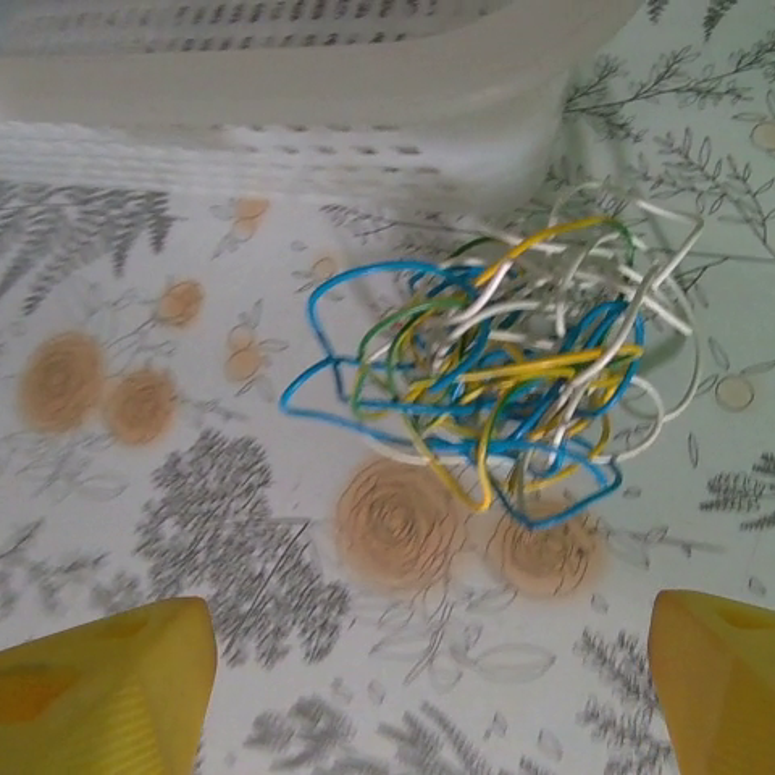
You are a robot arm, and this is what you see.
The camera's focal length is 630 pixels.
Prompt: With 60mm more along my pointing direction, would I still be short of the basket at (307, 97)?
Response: No.

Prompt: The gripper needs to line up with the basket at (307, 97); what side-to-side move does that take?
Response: 19mm to the left.

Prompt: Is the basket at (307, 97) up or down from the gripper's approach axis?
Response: Up.

